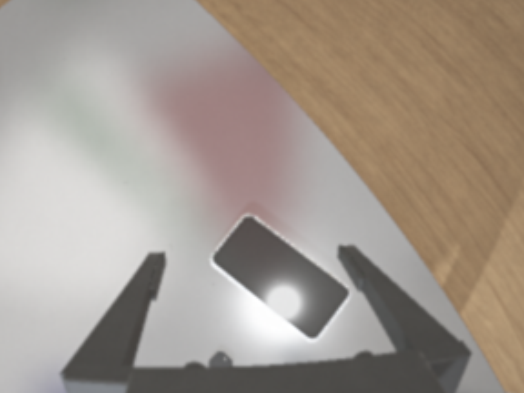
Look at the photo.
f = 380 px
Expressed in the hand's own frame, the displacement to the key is 1.5 cm left, 23.0 cm down and 19.9 cm forward.
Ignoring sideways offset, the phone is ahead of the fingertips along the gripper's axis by 23.9 cm.
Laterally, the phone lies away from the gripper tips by 5.5 cm right.
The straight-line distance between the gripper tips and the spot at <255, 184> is 32.3 cm.
